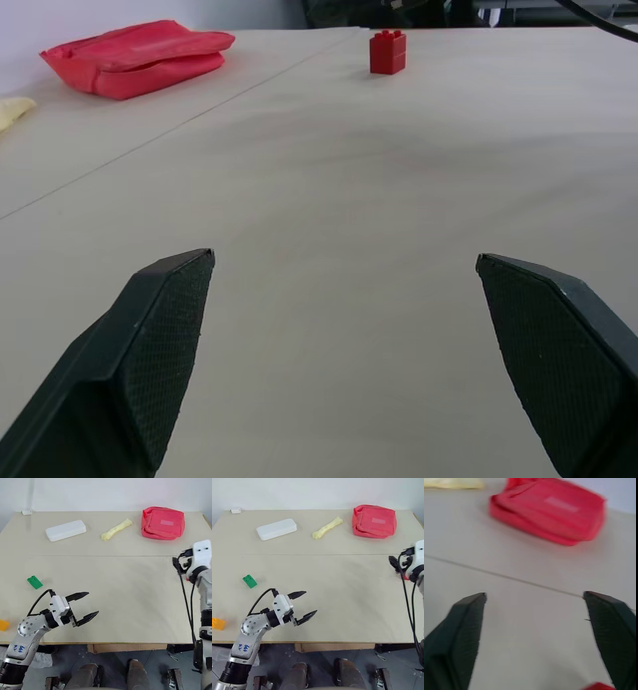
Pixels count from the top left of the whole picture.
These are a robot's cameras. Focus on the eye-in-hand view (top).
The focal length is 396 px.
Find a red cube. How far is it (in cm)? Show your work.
Position in the image: (387, 53)
Opposite edges: (369, 52), (406, 52)
Size in the image = 406 − 369 = 37 px
Actual size ≈ 4.8 cm
Depth = focal length × actual size / size in the image = 396 × 4.8 / 37 = 51.4 cm
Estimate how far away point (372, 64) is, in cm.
50.7
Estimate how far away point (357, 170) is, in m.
0.30
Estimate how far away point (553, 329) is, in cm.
7.1
